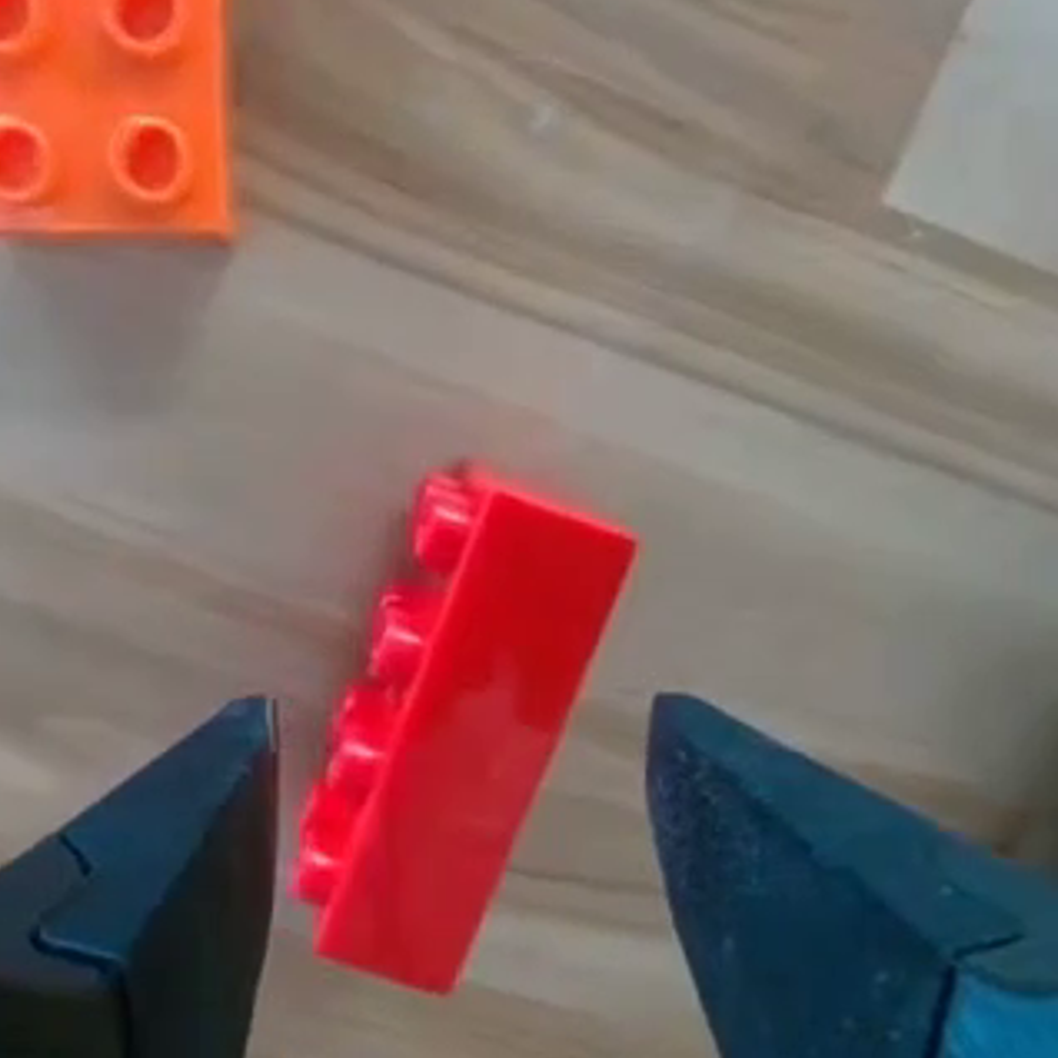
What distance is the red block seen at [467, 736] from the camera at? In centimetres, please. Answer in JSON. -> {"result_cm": 13.3}
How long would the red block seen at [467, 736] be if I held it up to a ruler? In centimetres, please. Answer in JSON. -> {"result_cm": 6.5}
